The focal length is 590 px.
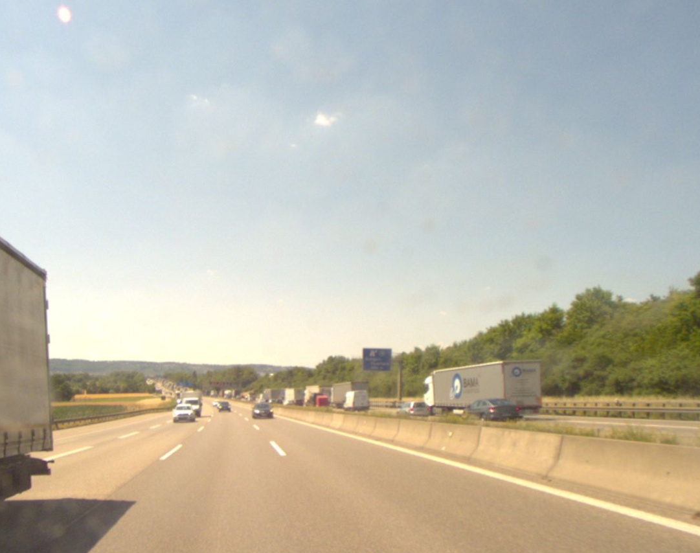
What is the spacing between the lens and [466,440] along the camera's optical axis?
589 inches

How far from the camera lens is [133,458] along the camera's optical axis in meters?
17.1

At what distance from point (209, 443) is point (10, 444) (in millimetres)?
16063

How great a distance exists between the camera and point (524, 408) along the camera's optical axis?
33.4 meters

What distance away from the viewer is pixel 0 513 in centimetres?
821

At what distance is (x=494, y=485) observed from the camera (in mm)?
10784

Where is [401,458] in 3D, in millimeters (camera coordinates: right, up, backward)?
(1330, -4939, -15878)

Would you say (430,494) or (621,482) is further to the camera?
(430,494)

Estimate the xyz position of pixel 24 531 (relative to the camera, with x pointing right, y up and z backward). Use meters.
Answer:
(-4.52, -3.45, -7.04)

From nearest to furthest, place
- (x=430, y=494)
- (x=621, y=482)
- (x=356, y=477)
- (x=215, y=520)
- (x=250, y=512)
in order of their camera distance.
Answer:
1. (x=215, y=520)
2. (x=250, y=512)
3. (x=621, y=482)
4. (x=430, y=494)
5. (x=356, y=477)

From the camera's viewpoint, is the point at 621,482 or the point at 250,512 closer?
the point at 250,512

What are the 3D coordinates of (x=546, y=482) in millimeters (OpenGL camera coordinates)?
(3414, -3669, -10714)

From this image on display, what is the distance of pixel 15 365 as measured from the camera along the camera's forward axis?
8004 mm

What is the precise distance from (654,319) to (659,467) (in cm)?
6490

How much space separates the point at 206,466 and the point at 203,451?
5.12 meters

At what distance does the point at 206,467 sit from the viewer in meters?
14.5

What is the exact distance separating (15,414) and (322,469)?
7.84 m

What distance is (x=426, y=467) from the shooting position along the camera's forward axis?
13777 mm

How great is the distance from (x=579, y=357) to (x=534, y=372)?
28113 millimetres

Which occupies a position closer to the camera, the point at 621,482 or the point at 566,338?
the point at 621,482

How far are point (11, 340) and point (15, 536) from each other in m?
2.81

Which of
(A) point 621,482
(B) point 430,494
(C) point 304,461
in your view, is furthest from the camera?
(C) point 304,461

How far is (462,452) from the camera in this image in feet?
48.7
